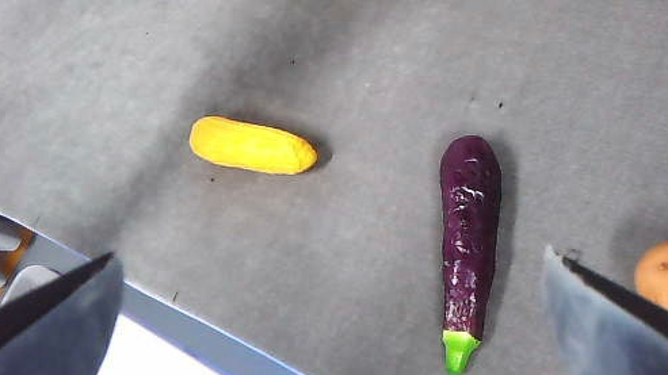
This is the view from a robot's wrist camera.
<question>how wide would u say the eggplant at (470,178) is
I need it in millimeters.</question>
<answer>37 millimeters</answer>
